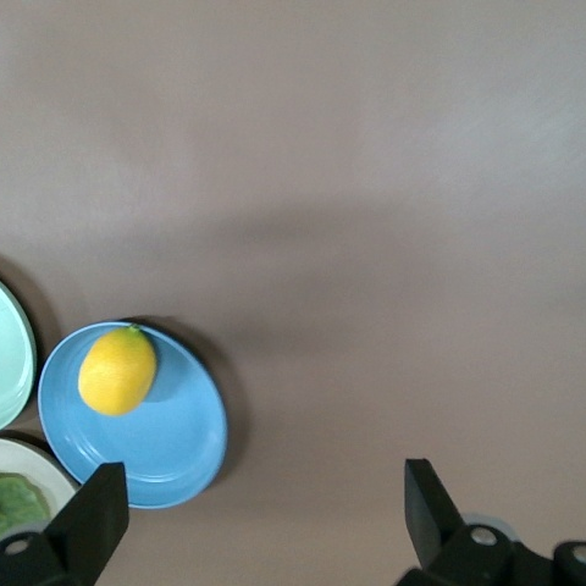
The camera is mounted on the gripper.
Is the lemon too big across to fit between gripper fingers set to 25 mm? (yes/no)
Yes.
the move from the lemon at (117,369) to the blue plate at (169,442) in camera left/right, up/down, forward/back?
28 mm right, 85 mm down, 63 mm forward.
